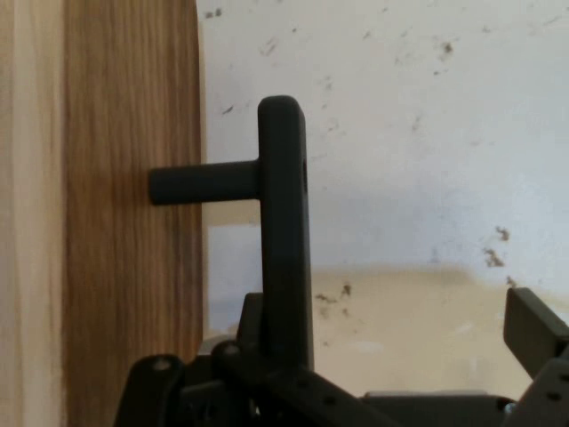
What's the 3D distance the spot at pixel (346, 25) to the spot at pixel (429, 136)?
Looks like 0.066 meters.
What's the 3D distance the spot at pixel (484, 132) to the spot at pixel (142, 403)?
Looks like 0.188 meters.
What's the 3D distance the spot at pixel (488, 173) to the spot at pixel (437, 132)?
Looks like 0.028 meters.
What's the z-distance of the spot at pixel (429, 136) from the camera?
The spot at pixel (429, 136) sits about 0.241 meters away.
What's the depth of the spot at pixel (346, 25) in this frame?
It's about 0.253 meters away.
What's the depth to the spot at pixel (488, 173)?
About 0.234 meters.
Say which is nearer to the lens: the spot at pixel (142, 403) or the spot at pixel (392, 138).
That's the spot at pixel (142, 403).
